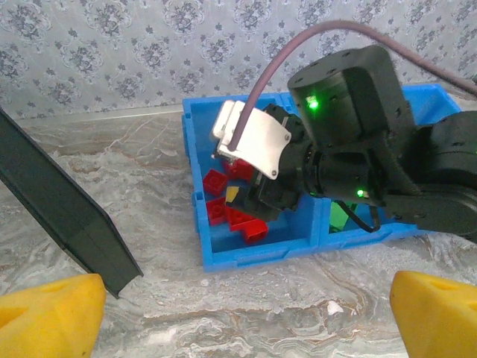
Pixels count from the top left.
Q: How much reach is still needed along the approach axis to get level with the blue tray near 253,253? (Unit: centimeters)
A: 22.6
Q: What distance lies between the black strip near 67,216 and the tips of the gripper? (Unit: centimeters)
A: 21.8
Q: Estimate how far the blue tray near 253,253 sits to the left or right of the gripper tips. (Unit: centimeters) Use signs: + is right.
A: 1.1
